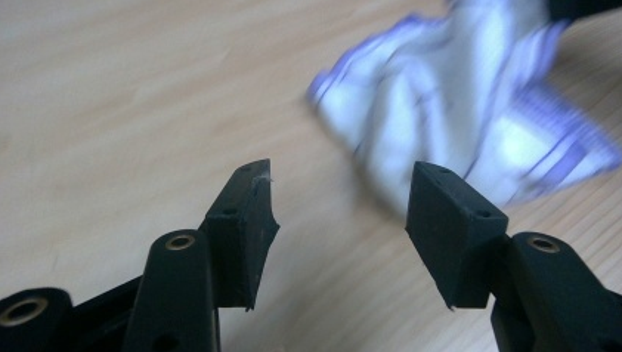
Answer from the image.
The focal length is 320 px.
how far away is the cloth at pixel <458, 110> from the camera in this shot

152 mm

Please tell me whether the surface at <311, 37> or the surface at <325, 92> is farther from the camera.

the surface at <311, 37>

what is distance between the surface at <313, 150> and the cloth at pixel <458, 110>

78 mm

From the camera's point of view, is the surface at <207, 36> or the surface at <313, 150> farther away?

the surface at <207, 36>

